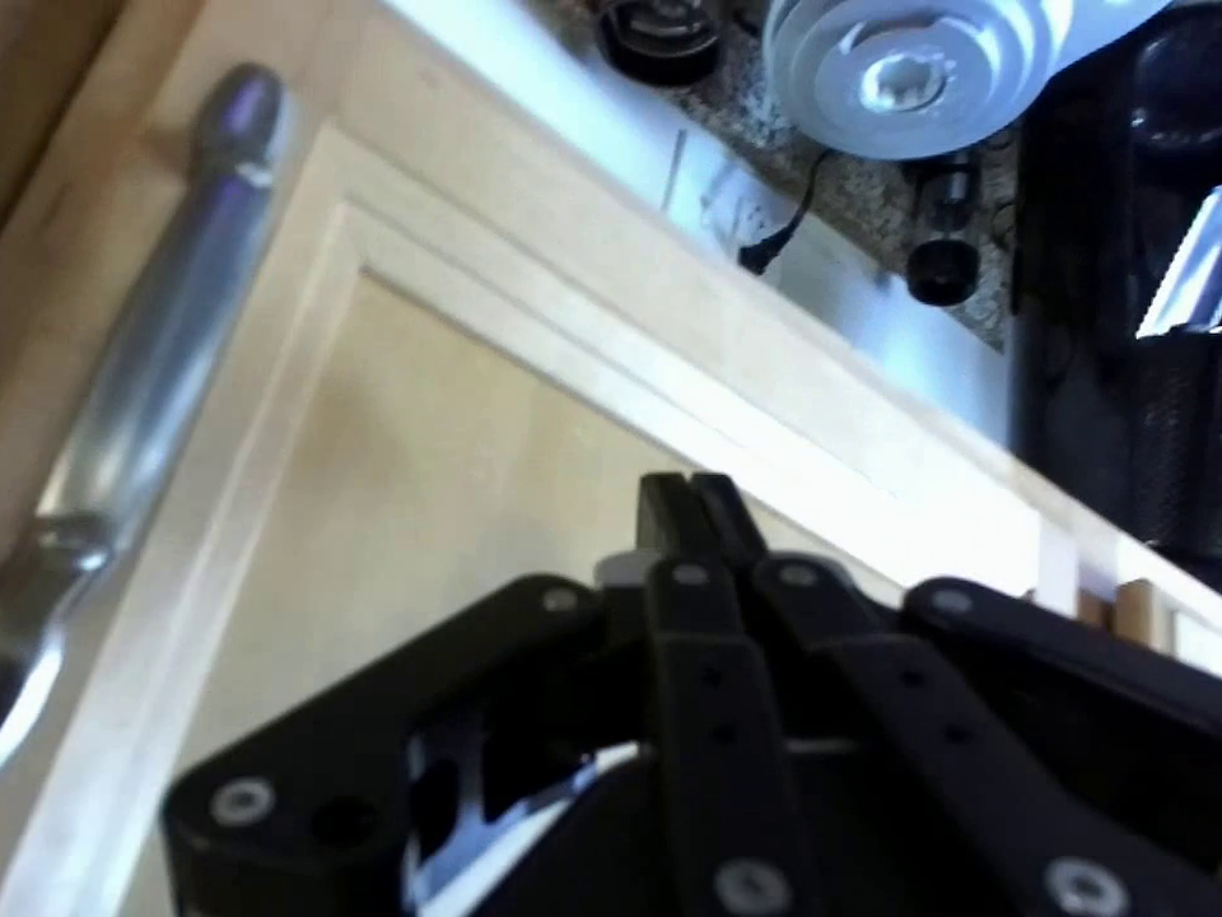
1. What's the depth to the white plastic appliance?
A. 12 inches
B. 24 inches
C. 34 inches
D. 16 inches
B
